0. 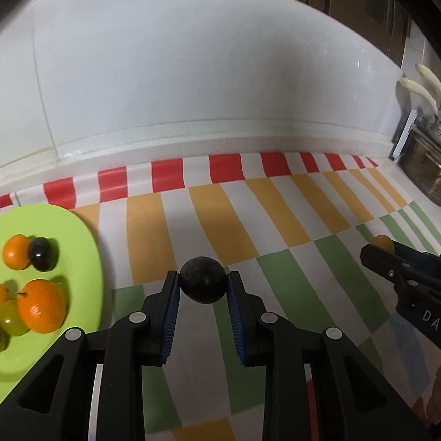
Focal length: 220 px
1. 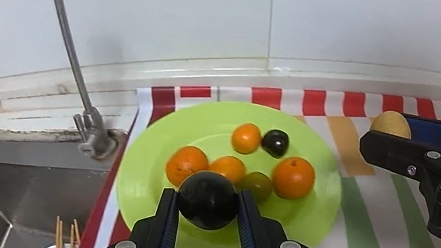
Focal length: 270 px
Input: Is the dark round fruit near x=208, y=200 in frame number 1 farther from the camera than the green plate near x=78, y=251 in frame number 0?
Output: nope
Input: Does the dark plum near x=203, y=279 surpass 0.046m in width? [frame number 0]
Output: nope
